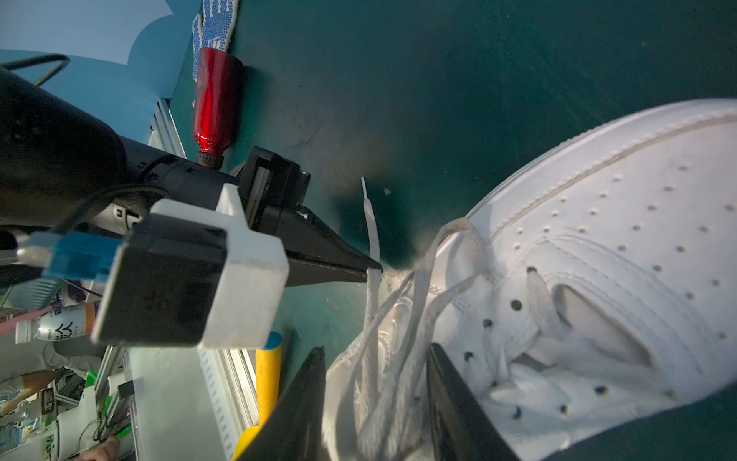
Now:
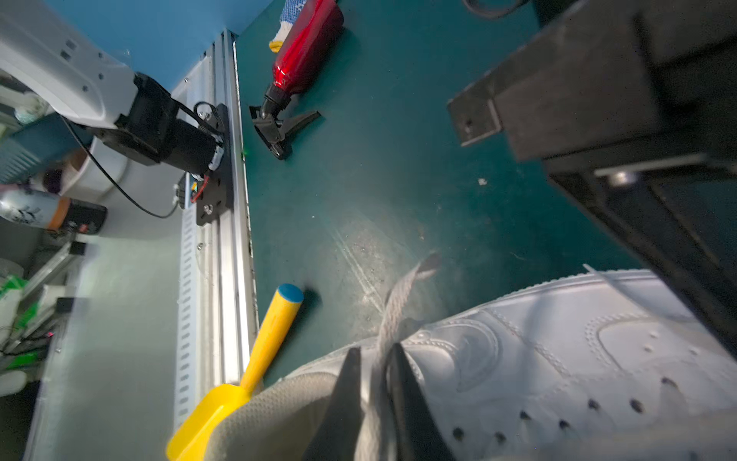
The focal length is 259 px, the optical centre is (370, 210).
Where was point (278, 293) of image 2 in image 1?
[257, 348]
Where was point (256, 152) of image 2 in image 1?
hidden
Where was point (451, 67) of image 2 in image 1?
[339, 83]
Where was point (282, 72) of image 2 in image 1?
[203, 137]
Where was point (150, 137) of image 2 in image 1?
moved
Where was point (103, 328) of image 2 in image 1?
[159, 400]
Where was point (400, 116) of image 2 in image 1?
[312, 146]
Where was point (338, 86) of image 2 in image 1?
[258, 129]
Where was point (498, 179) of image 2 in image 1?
[401, 188]
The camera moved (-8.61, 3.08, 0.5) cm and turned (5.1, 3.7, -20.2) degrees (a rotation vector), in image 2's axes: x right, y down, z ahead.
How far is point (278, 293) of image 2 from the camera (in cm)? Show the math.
Match in image 1: (257, 348)
Lens distortion: small, but non-square pixels can throw off triangulation
Depth ≈ 23.3 cm
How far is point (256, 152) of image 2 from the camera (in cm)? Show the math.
Match in image 1: hidden, so can't triangulate
Depth ≈ 36.7 cm
